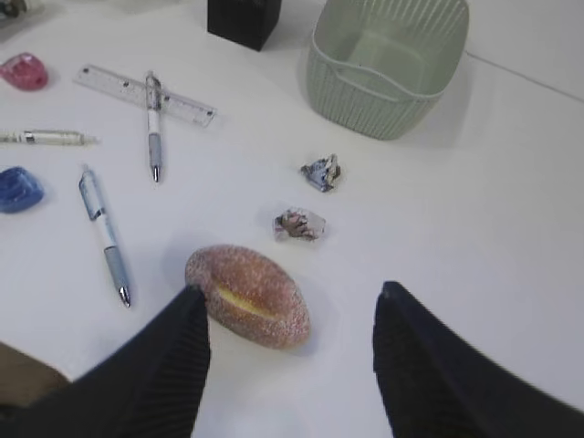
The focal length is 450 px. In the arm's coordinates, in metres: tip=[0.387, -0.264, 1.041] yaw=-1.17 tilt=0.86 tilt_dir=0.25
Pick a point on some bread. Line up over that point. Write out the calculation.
Bread: pixel (254, 298)
Spot straight below the gripper: (226, 367)
Offset right in the image ≈ 0.014 m
Offset up in the image ≈ 0.044 m
Image right, in the arm's axes = (cos(yaw), sin(yaw)) = (cos(-1.17), sin(-1.17)) = (0.390, -0.921)
Image up, in the arm's axes = (-sin(yaw), cos(yaw)) = (0.921, 0.390)
Move = offset right · image right + offset up · image up = 0.014 · (0.390, -0.921) + 0.044 · (0.921, 0.390) = (0.046, 0.004) m
New position = tip + move = (0.387, -0.264) + (0.046, 0.004) = (0.433, -0.260) m
Distance to move = √(0.046² + 0.004²) = 0.046 m
Lined up before moving (within 0.02 m)? 0.046 ≥ 0.02, so no
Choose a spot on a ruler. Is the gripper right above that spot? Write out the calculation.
Ruler: pixel (124, 88)
Spot straight below the gripper: (226, 367)
Offset right in the image ≈ -0.120 m
Offset up in the image ≈ 0.288 m
Image right, in the arm's axes = (cos(yaw), sin(yaw)) = (cos(-1.17), sin(-1.17)) = (0.390, -0.921)
Image up, in the arm's axes = (-sin(yaw), cos(yaw)) = (0.921, 0.390)
Move = offset right · image right + offset up · image up = -0.120 · (0.390, -0.921) + 0.288 · (0.921, 0.390) = (0.218, 0.223) m
New position = tip + move = (0.387, -0.264) + (0.218, 0.223) = (0.605, -0.041) m
Distance to move = √(0.218² + 0.223²) = 0.312 m
Lined up (within 0.02 m)? 0.312 ≥ 0.02, so no
